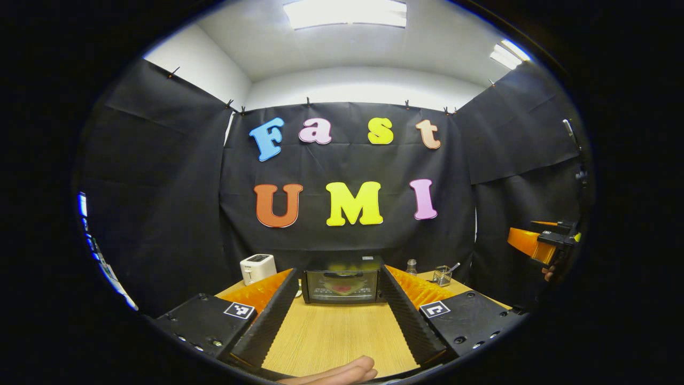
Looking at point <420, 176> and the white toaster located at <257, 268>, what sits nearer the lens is the white toaster located at <257, 268>.
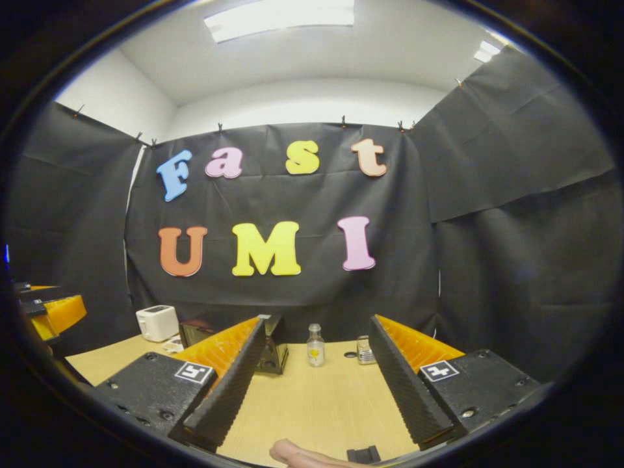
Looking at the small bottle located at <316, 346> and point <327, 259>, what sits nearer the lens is the small bottle located at <316, 346>.
